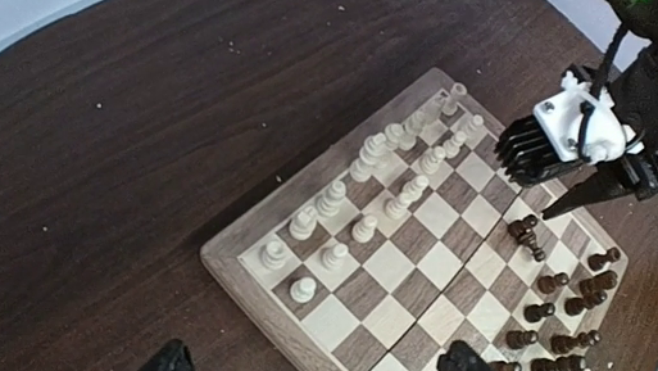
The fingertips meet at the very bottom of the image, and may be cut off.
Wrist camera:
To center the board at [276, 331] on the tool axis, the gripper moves 0.03 metres left and 0.14 metres down.
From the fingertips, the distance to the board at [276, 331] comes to 0.20 metres.
